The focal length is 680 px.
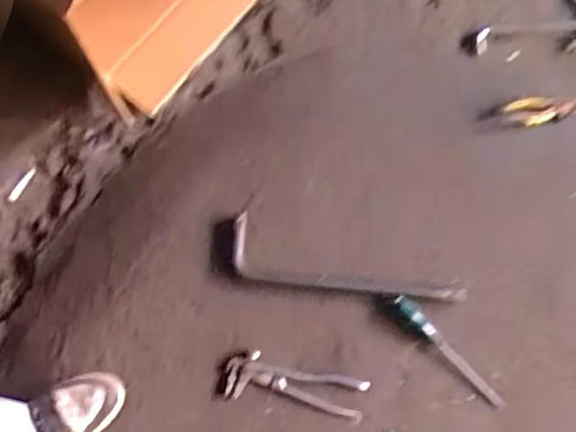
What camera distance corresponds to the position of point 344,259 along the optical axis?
127.5 centimetres

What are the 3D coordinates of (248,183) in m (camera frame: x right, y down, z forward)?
(-0.076, -0.063, 1.309)

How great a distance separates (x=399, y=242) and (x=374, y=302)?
0.143 meters

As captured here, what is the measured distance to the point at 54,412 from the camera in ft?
3.716

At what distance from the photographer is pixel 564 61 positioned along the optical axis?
1.480 metres

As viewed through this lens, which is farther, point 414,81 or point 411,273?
point 414,81

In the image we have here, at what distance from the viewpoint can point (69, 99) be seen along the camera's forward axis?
1.351m

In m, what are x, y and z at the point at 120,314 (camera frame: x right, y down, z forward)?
(-0.302, 0.177, 1.250)

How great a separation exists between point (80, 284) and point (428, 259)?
2.105 feet

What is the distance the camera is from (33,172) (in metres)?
1.342

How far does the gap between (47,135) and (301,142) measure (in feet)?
1.647

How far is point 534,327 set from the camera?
1.194 metres

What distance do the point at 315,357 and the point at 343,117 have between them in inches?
19.26

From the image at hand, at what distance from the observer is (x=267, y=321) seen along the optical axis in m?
1.211

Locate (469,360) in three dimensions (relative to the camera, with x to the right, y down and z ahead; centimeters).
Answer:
(31.9, 25.5, 118.5)

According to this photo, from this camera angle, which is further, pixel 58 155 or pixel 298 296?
pixel 58 155

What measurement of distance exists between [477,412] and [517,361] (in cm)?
11.6

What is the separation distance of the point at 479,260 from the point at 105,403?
0.691 m

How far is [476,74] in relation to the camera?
139.1 cm

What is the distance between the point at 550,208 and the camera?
4.119 feet

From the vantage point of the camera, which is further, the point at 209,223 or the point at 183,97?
the point at 183,97
